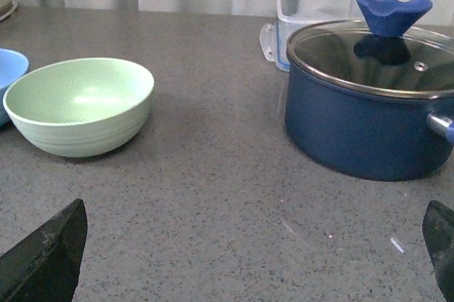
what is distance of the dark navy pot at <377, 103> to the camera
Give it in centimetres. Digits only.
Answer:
31.3
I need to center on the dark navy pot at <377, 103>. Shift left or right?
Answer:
right
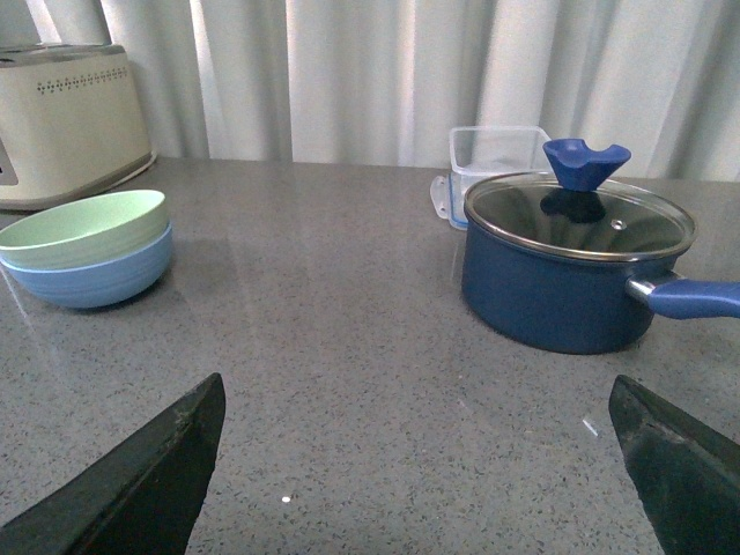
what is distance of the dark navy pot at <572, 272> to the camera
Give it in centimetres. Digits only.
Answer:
31.2
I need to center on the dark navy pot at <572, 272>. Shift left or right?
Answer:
right
